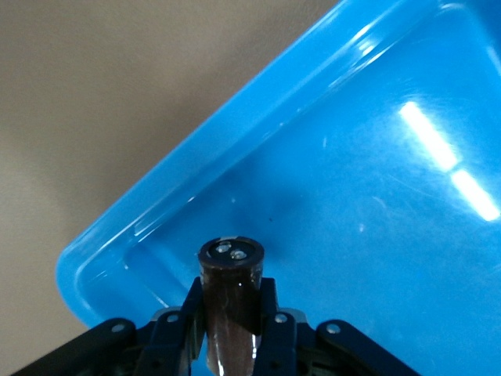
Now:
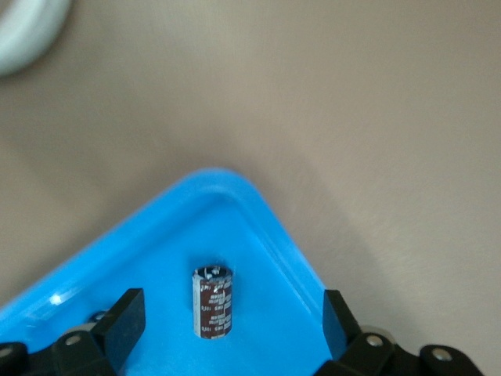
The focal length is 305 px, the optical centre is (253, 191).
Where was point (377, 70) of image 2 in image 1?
out of view
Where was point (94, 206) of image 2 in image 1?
[199, 54]
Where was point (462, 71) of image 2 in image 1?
out of view
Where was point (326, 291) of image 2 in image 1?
on the gripper
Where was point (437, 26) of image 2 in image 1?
out of view
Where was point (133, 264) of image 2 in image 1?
[272, 153]
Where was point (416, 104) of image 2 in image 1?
out of view
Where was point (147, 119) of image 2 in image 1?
out of view
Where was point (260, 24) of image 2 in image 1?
out of view
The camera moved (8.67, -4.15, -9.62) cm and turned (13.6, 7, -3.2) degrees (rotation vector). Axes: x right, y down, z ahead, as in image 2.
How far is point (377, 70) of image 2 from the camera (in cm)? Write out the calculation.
Match in image 1: out of view, so can't triangulate
Depth ≈ 21.5 cm
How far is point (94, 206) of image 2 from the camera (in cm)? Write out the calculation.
Match in image 1: (199, 54)
Lens distortion: small
Without the rotation = (199, 54) rotated by (-13.6, -7, 3.2) degrees = (170, 128)
Disparity in y = 128 − 206 = -78 px
Pixels from centre = 128 − 191 = -63 px
Depth = (focal length × move down − pixels from centre × move ahead) ÷ disparity = (305 × (-4.15) − (-63) × (-9.62)) ÷ (-78) = (-1265.75 − 606.06) ÷ (-78) = -1871.81 ÷ (-78) = 24.0 cm
